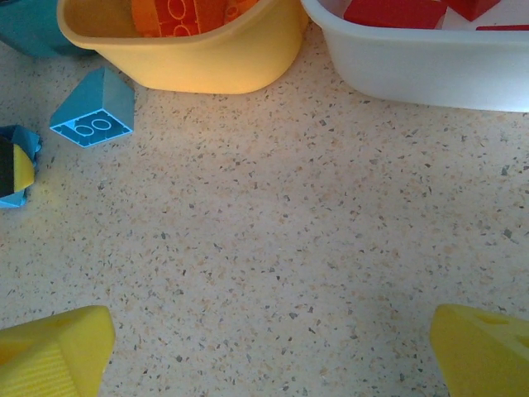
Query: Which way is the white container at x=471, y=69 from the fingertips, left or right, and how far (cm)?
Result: right: 8.4 cm
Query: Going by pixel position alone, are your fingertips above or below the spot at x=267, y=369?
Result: above
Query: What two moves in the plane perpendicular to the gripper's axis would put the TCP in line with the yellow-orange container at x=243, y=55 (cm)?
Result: left: 1.4 cm and up: 6.6 cm
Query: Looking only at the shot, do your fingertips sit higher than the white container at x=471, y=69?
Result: no
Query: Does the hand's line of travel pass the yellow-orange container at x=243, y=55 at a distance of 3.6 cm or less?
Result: no
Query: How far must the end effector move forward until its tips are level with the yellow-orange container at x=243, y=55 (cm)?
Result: 12.6 cm
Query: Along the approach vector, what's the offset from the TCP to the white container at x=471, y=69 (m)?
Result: 0.076 m
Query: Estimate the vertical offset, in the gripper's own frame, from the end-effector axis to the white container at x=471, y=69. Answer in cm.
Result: up: 6.2 cm
